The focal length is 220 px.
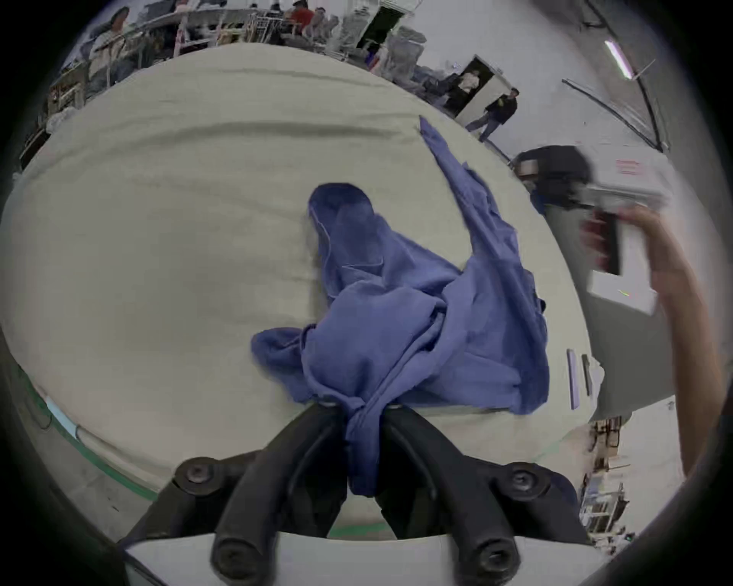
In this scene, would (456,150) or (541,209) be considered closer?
(456,150)

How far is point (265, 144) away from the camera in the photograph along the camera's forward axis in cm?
20.6

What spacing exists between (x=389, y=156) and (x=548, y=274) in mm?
579

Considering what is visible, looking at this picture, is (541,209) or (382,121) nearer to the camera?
(382,121)

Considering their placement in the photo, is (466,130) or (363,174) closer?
(363,174)

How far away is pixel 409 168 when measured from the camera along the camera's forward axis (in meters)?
0.325

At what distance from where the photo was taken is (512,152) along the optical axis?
5.237 m

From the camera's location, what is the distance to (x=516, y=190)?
2.556 ft

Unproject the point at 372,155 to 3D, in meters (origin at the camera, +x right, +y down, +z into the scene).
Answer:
(0.009, -0.215, 0.291)

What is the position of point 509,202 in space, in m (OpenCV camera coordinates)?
(0.471, -0.302, 0.574)

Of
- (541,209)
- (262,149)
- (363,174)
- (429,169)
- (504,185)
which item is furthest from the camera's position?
(541,209)

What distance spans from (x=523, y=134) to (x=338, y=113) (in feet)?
26.986

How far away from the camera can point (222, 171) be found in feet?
0.555

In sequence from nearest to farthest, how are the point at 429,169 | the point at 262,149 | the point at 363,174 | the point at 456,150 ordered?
the point at 262,149, the point at 363,174, the point at 429,169, the point at 456,150

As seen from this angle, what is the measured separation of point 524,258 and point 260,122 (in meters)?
0.586

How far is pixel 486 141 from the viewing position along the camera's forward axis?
203.19 inches

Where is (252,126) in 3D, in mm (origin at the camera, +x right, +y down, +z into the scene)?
(-152, -226, 208)

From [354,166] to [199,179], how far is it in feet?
0.628

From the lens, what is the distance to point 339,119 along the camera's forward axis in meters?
0.298

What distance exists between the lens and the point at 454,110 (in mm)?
4703

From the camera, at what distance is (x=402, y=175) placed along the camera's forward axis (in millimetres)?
304

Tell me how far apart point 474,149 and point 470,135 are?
0.339 m

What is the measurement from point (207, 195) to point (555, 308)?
72.7cm
